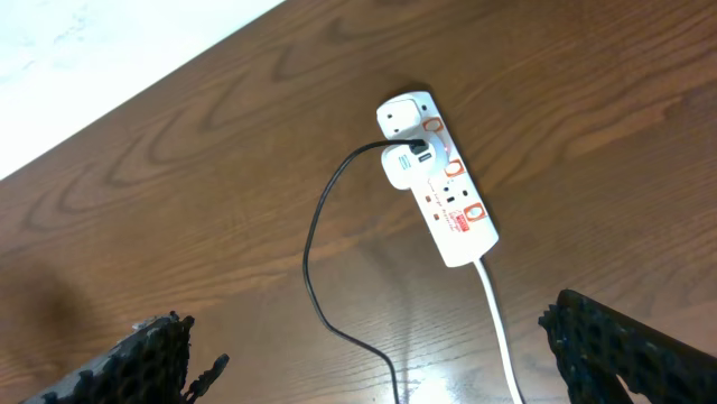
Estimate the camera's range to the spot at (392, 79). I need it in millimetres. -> The depth is 457 millimetres.
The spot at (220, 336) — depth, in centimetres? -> 51.3 centimetres from the camera.
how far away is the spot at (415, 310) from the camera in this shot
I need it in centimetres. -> It's about 43.8 centimetres away.
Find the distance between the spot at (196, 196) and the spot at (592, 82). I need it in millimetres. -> About 527 millimetres.
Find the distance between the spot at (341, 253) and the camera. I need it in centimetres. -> It's about 46.7 centimetres away.
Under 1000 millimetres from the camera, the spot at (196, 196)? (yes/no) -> yes
